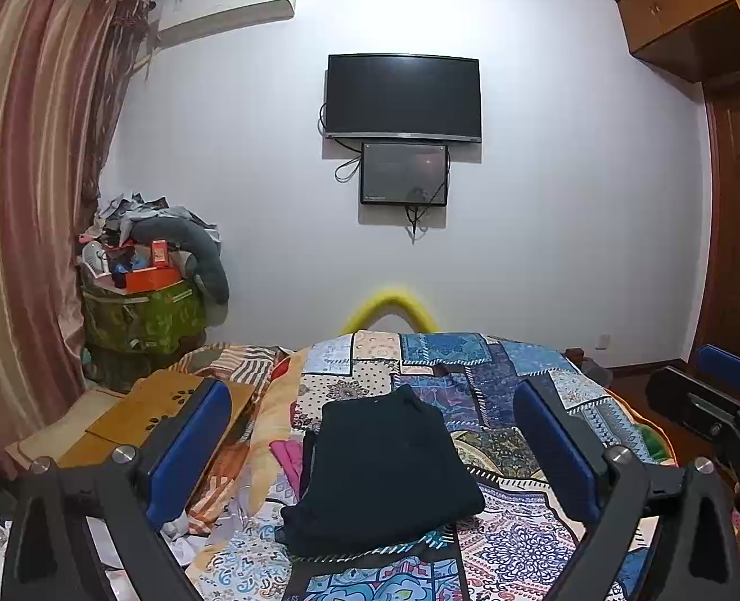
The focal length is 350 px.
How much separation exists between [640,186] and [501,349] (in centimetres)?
153.9

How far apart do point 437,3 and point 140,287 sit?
6.603 ft

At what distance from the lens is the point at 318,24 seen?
134.4cm

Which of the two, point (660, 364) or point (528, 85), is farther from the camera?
point (660, 364)

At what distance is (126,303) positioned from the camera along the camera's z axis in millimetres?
1260

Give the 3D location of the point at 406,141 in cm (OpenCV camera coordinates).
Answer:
(16.9, -72.4, 145.5)

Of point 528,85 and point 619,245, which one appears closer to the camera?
point 528,85

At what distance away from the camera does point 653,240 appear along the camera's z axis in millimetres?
1547

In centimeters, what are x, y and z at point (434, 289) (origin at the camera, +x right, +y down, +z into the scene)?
(32.1, -5.2, 168.9)

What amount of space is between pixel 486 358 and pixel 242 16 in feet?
6.50

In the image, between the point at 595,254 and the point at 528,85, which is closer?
the point at 528,85

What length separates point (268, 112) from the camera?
1.49 meters

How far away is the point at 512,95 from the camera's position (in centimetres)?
140.3

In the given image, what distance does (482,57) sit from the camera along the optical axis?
1.36m

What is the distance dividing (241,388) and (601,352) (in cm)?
196.8

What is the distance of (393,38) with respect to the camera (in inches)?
53.31

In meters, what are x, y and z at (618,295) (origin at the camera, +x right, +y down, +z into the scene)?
(1.457, -0.012, 1.650)

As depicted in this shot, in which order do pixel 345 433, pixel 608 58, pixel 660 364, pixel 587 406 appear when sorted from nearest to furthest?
pixel 345 433 < pixel 587 406 < pixel 608 58 < pixel 660 364

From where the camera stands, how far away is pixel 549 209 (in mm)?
1550

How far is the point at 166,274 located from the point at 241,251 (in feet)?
1.39

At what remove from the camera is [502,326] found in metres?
1.73

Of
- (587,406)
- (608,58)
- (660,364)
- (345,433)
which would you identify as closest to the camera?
(345,433)

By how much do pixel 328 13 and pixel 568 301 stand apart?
2.02 meters
